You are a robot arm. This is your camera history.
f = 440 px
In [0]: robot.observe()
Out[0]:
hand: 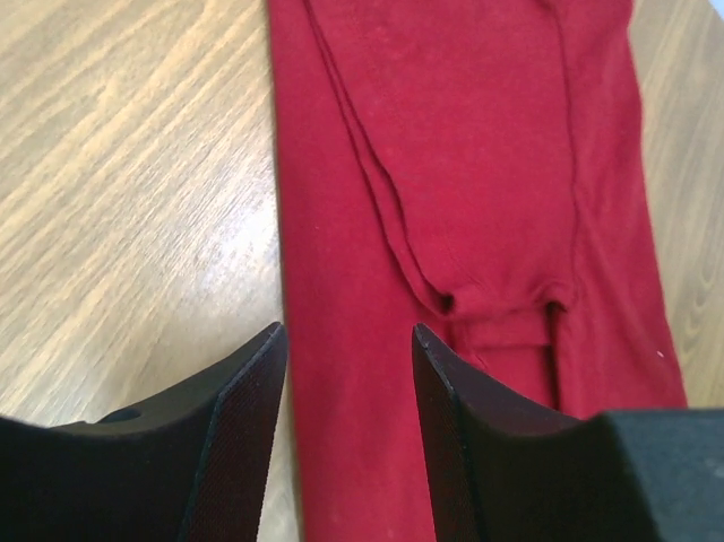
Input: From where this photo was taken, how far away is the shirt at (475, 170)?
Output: 25.2 cm.
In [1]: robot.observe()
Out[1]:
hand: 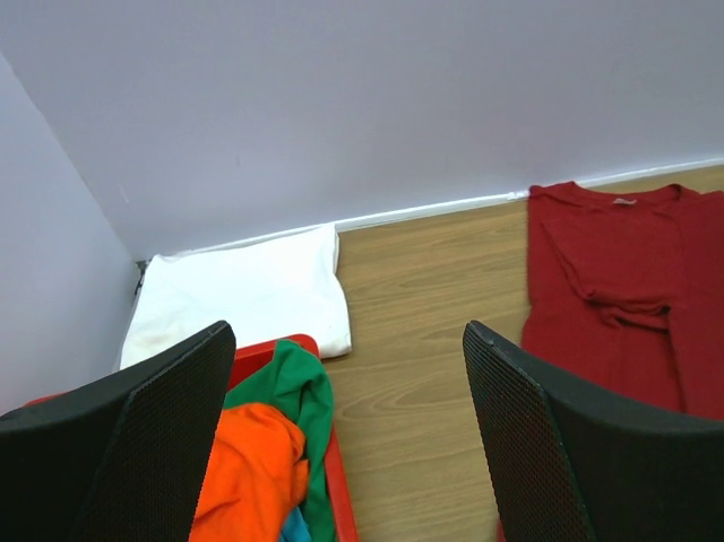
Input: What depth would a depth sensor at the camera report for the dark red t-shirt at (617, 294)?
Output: 52.5 cm.
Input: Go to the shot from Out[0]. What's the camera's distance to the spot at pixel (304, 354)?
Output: 19.5 cm.
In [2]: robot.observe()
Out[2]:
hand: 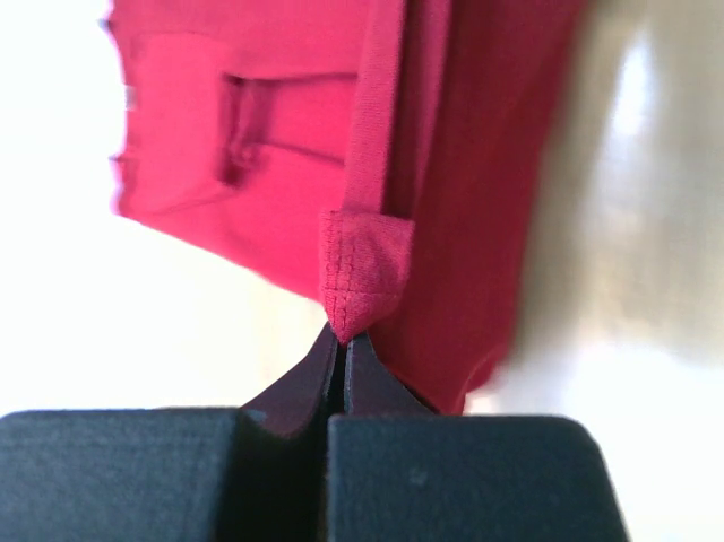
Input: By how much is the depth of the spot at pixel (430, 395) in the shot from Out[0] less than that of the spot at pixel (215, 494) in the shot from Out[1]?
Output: 21.8 cm.
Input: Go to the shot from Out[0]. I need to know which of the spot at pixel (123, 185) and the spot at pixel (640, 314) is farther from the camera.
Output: The spot at pixel (640, 314).
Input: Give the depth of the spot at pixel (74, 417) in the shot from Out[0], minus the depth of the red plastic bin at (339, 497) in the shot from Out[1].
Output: -16.2 cm.
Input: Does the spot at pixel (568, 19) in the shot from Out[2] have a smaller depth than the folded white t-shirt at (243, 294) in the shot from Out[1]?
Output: Yes.
